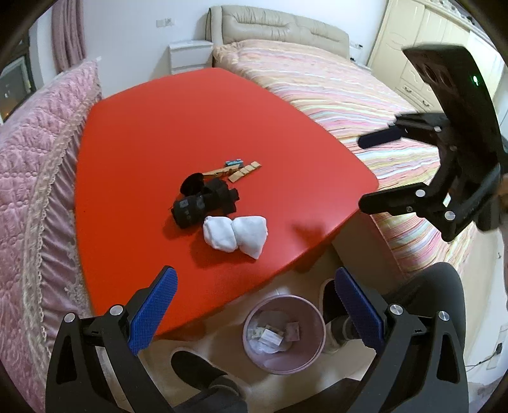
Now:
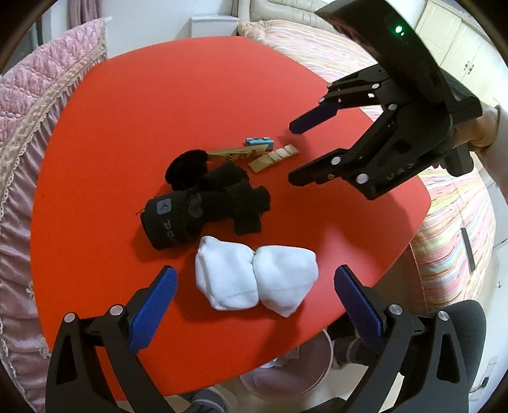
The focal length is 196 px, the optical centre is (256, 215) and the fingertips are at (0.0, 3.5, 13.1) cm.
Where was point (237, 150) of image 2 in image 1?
[220, 170]
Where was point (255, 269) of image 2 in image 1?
[232, 226]
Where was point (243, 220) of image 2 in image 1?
[225, 205]
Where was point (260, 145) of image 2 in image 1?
[234, 165]
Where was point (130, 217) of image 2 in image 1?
[158, 215]
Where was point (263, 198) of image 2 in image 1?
[235, 194]
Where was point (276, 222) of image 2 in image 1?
[247, 208]
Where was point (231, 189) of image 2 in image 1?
[218, 191]
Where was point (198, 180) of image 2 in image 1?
[201, 189]
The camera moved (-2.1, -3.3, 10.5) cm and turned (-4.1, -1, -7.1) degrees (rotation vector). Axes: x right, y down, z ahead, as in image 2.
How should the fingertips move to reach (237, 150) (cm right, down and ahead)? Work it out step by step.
In image 1: (220, 170)
Lens distortion: small
Corrected for the turn = (220, 170) rotated by (4.1, 1, 7.1) degrees = (230, 151)
Parallax in x = 230 - 237 = -7 px, too small to triangulate
Depth by eye ≈ 16.4 cm
Right of the camera ≈ -1.7 cm
Down from the camera ≈ -5.7 cm
Offset = (right, down, depth) - fingertips = (-1.7, -5.7, 16.4) - (0.0, 3.5, 13.1) = (-1.7, -9.2, 3.3) cm
Is that point where the fingertips would close? no
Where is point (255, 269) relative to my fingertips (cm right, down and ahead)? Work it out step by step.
In image 1: (232, 226)
Lens distortion: small
Corrected for the turn = (232, 226) rotated by (4.1, 1, 7.1) degrees = (235, 209)
Parallax in y = 209 - 269 = -60 px
Pixels from centre = 209 - 215 = -6 px
Depth = (focal length × move down - pixels from centre × move ahead) / parallax = (196 × (-3.3) - (-6) × 10.5) / (-60) = (-646.8 - (-63)) / (-60) = -583.8 / (-60) = 9.7 cm
Right of the camera = (x - centre x) × depth / focal length = (255 - 256) × 9.7 / 196 = 0.0 cm
Down from the camera = (y - centre y) × depth / focal length = (269 - 215) × 9.7 / 196 = 2.7 cm
Offset = (right, down, depth) - fingertips = (0.0, 2.7, 9.7) - (0.0, 3.5, 13.1) = (0.0, -0.8, -3.4) cm
Is that point where the fingertips would close? maybe
